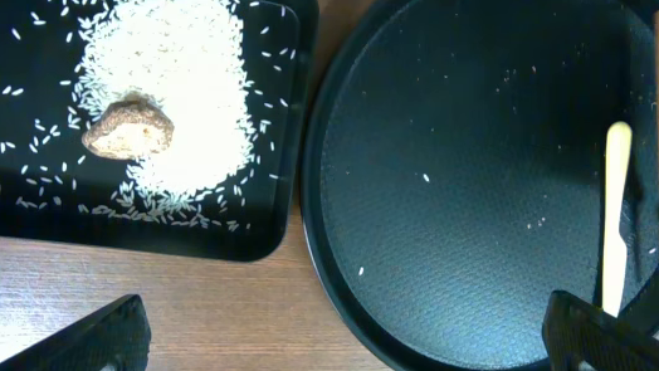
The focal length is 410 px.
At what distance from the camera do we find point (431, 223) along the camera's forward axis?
32.3 cm

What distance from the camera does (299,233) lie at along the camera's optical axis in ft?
1.026

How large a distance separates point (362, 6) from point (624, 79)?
23.1 centimetres

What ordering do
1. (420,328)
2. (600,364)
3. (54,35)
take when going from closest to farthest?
(600,364) → (54,35) → (420,328)

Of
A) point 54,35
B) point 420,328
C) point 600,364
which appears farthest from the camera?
point 420,328

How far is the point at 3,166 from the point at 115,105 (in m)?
0.092

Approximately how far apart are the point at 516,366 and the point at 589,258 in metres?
0.113

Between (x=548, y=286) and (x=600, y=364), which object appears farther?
(x=548, y=286)

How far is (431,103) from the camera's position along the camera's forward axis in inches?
12.23

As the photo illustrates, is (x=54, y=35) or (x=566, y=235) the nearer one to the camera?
(x=54, y=35)

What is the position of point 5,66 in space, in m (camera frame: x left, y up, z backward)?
(0.211, 0.078, -0.273)

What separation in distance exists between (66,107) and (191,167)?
9.0cm

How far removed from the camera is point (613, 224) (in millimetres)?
341

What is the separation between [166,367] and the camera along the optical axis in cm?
31.4

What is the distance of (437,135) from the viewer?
31.5 cm

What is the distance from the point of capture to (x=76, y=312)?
0.302 metres

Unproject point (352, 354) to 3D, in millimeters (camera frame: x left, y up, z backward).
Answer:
(-19, -135, -331)

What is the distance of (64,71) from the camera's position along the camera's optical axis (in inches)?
10.90

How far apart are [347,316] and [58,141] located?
0.236 m

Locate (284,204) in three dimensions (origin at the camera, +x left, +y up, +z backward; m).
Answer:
(0.031, -0.013, -0.295)

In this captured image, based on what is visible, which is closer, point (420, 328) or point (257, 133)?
point (257, 133)

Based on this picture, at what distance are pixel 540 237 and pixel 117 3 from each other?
366 millimetres

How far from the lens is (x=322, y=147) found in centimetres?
30.1
